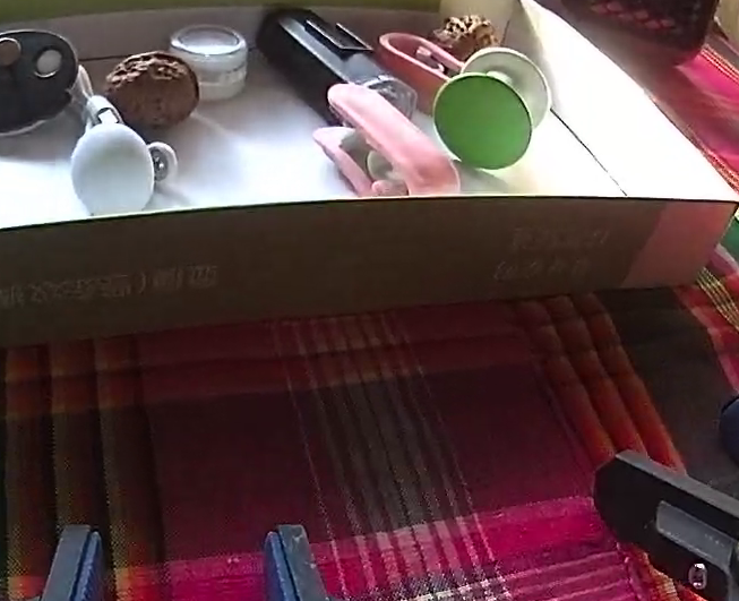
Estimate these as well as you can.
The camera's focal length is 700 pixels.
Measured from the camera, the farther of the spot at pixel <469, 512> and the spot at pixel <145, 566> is the spot at pixel <469, 512>.
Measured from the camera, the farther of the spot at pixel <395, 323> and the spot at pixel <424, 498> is the spot at pixel <395, 323>.
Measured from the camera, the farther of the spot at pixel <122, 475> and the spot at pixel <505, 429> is the spot at pixel <505, 429>.
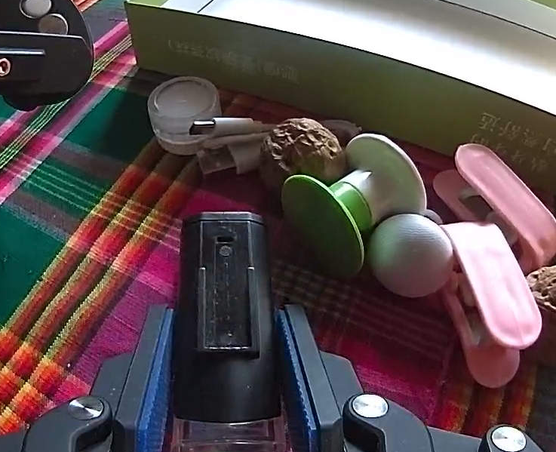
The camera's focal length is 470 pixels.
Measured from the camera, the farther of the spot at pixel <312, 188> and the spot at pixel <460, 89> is the spot at pixel <460, 89>.
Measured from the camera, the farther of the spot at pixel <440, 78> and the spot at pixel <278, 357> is the spot at pixel <440, 78>.
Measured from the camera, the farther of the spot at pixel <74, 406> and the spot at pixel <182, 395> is the spot at pixel <182, 395>.
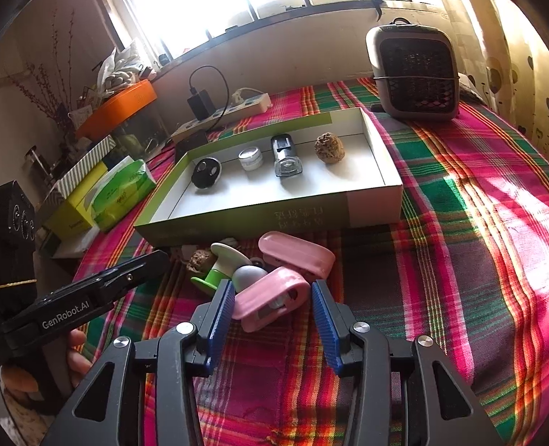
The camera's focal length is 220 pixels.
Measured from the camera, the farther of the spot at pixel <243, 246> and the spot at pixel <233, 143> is the spot at pixel <233, 143>.
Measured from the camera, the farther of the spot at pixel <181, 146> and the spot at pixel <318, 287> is the spot at pixel <181, 146>.
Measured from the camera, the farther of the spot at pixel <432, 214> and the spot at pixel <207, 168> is the spot at pixel <207, 168>.
